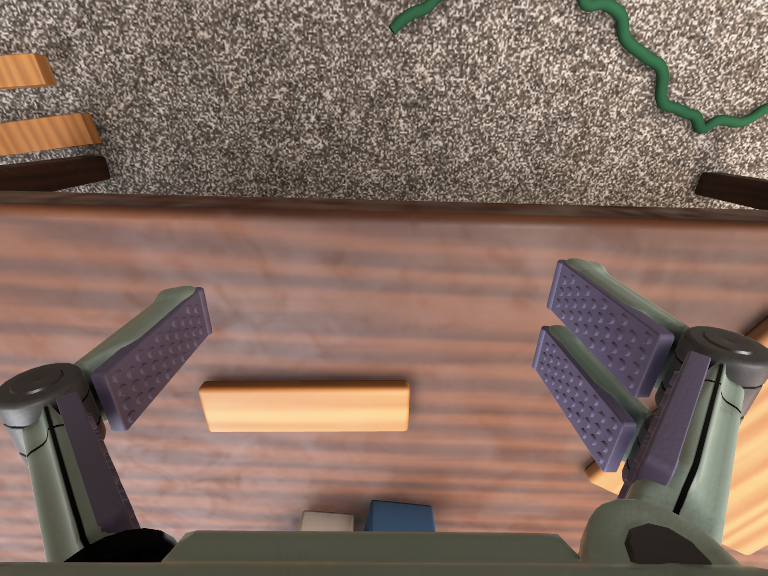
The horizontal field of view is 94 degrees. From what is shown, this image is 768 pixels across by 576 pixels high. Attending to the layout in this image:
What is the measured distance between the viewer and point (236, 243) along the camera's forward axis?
23.3 centimetres

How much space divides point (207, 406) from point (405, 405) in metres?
0.151

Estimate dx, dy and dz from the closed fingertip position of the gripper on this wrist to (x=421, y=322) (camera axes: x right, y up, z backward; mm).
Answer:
(29, -16, -129)

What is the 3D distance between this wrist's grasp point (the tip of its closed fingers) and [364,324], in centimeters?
13.1

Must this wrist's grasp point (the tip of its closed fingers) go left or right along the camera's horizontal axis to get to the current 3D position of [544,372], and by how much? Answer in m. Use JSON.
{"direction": "right", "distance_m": 0.060}

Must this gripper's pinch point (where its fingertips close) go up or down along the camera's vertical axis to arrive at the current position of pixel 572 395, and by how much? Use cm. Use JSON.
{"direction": "down", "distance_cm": 2.5}

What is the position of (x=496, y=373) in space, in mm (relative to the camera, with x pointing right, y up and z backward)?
(87, -66, -279)

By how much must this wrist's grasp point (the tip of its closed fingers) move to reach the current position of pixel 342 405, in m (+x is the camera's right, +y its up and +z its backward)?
(-0.029, -0.081, -0.145)

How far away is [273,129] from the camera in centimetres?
91.7

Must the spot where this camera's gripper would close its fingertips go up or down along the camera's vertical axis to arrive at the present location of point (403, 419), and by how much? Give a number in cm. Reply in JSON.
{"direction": "down", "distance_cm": 9.4}

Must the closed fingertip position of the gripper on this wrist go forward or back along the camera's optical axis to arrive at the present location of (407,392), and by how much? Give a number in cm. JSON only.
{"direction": "forward", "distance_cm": 14.1}

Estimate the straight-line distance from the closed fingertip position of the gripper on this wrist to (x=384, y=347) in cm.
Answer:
14.3

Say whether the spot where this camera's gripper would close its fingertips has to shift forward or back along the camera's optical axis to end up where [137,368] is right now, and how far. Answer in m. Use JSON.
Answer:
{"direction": "back", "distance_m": 0.038}

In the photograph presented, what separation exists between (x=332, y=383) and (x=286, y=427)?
0.054 meters

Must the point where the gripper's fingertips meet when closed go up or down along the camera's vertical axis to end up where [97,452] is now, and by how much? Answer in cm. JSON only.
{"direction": "down", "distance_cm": 2.0}

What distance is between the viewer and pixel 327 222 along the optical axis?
0.228 m

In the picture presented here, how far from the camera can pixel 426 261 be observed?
0.240m

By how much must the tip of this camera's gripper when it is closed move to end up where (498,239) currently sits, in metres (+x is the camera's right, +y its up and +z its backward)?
(0.077, 0.040, -0.103)

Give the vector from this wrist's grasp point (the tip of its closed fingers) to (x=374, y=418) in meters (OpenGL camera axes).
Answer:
(-0.005, -0.093, -0.151)

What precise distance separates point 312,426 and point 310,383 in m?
0.038
